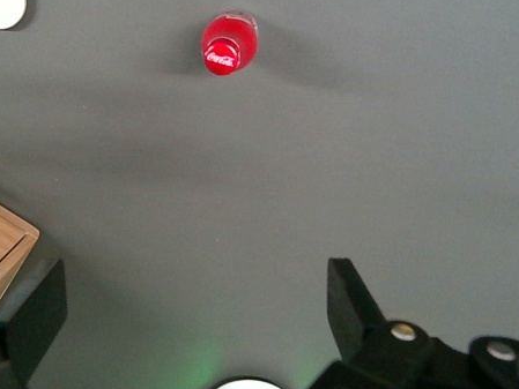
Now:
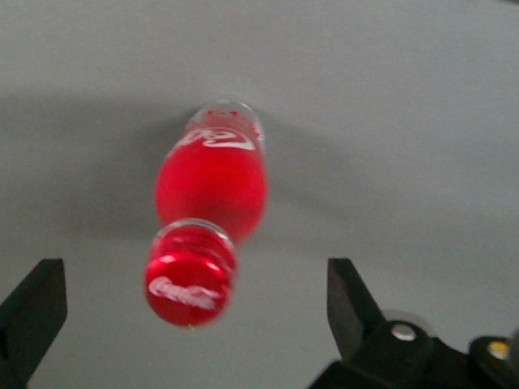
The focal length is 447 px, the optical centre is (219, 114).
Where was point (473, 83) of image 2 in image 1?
out of view
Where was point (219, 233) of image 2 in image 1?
[234, 41]
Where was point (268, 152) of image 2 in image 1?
[261, 42]
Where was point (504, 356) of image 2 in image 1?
on the gripper
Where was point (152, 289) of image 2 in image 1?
[208, 58]
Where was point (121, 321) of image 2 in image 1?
[169, 151]
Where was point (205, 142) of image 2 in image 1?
[226, 18]
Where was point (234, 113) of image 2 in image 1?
[240, 14]
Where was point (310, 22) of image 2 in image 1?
out of view
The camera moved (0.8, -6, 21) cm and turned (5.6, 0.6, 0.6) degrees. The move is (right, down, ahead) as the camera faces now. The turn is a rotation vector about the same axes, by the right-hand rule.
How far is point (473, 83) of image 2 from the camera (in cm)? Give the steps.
Match in image 1: out of view, so can't triangulate
Depth by eye ≈ 29.2 cm
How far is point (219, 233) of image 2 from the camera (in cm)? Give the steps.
Match in image 1: (234, 41)
Lens distortion: small
With the camera's turn undone = (234, 41) rotated by (-5.6, -0.6, -0.6) degrees = (229, 85)
Disparity in y = 85 − 233 = -148 px
Pixels from centre = 85 − 114 = -29 px
Depth = (focal length × move down − pixels from centre × move ahead) / disparity = (447 × (-6) − (-29) × 21) / (-148) = (-2682 − (-609)) / (-148) = -2073 / (-148) = 14.0 cm
